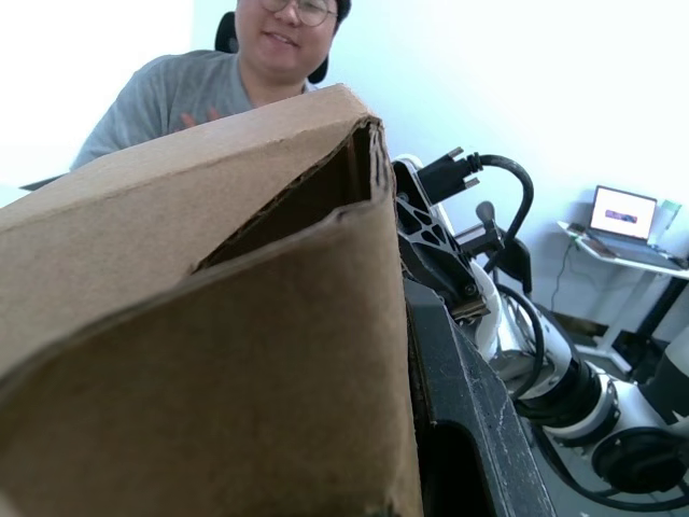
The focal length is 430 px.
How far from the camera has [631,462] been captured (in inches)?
11.96

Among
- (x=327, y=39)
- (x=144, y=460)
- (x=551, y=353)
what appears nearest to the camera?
(x=144, y=460)

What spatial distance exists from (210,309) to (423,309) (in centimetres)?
3.7

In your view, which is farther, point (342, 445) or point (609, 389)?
point (609, 389)

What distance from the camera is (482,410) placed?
0.063m

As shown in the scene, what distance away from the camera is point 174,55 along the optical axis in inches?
32.09

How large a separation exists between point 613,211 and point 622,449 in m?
1.563

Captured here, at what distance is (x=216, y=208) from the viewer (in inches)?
2.51

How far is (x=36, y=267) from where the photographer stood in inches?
2.64

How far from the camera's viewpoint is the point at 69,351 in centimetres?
5.7

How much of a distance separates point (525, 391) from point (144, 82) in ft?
2.709

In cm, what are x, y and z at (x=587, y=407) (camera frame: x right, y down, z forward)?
(17.5, 10.8, 30.2)

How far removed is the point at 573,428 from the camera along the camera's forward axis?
30.7cm

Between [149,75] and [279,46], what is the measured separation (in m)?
0.267

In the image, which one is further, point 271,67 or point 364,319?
point 271,67

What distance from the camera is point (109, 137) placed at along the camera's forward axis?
788 mm

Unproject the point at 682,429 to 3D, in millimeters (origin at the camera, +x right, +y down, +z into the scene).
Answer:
(240, 122, 297)

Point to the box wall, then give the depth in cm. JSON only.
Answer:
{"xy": [215, 378], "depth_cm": 5.5}
